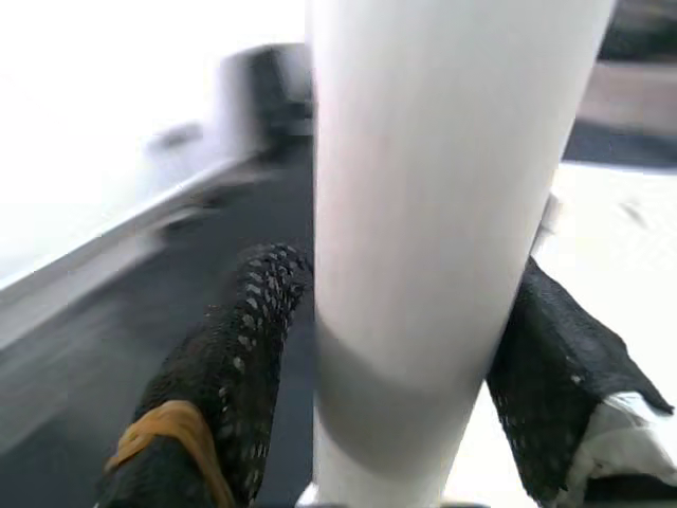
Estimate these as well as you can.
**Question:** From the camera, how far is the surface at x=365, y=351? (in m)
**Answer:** Roughly 0.066 m.

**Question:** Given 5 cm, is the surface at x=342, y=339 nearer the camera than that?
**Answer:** No.

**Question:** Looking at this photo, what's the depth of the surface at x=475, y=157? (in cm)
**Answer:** Roughly 4.9 cm.

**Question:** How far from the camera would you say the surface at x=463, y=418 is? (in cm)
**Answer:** Roughly 7.9 cm.

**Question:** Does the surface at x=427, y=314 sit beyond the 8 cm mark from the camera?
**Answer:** No.

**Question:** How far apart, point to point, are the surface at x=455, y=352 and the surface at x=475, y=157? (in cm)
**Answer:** Roughly 3.1 cm.

